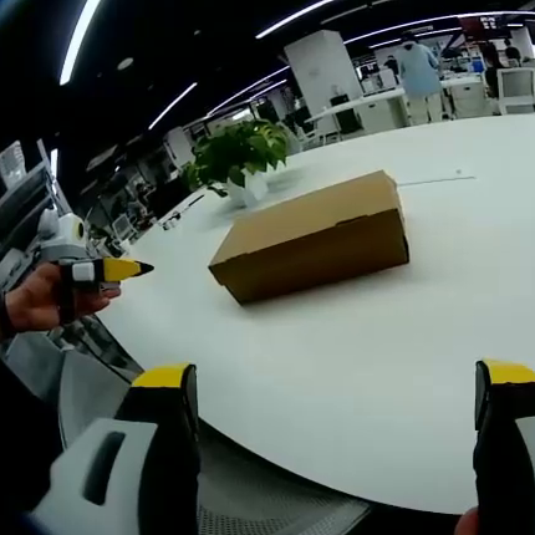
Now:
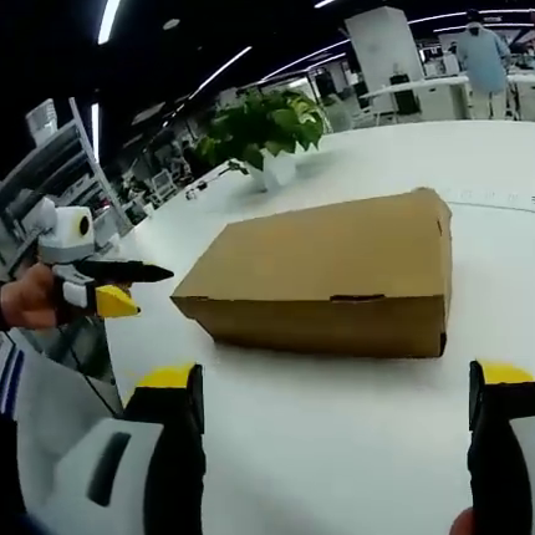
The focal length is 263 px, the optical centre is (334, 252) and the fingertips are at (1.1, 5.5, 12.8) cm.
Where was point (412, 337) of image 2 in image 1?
[384, 245]
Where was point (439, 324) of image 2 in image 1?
[401, 231]
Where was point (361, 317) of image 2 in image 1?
[348, 239]
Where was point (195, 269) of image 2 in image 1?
[224, 244]
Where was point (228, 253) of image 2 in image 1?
[246, 229]
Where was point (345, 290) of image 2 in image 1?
[342, 219]
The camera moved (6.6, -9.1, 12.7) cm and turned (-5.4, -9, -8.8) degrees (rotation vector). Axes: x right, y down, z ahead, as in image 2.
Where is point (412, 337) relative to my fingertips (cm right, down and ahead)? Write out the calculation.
Match in image 1: (384, 245)
Lens distortion: small
With the camera's turn undone = (384, 245) rotated by (5.4, 9, 8.8) degrees = (431, 231)
Shift in y = 231 - 337 = -106 px
Pixels from centre = 231 - 252 = -21 px
Depth = (focal length * move down - pixels from centre * move ahead) / shift = (263 * (-9.1) - (-21) * 12.7) / (-106) = (-2393.3 - (-266.7)) / (-106) = -2126.6 / (-106) = 20.1 cm
Right of the camera: about 6.4 cm
Down from the camera: about 7.0 cm
Offset = (right, down, depth) - fingertips = (6.4, 7.0, 20.1) - (1.1, 5.5, 12.8) = (5.3, 1.5, 7.3) cm
Between the fingers? no
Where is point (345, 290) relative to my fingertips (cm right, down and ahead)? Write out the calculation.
Match in image 1: (342, 219)
Lens distortion: small
With the camera's turn undone = (342, 219) rotated by (5.4, 9, 8.8) degrees = (391, 198)
Shift in y = 198 - 290 = -92 px
Pixels from centre = 198 - 252 = -54 px
Depth = (focal length * move down - pixels from centre * move ahead) / shift = (263 * (-9.1) - (-54) * 12.7) / (-92) = (-2393.3 - (-685.8)) / (-92) = -1707.5 / (-92) = 18.6 cm
Right of the camera = (x - centre x) * depth / focal length = (345 - 334) * 18.6 / 263 = 0.8 cm
Down from the camera = (y - centre y) * depth / focal length = (290 - 252) * 18.6 / 263 = 2.7 cm
Offset = (right, down, depth) - fingertips = (0.8, 2.7, 18.6) - (1.1, 5.5, 12.8) = (-0.3, -2.8, 5.8) cm
Between the fingers? no
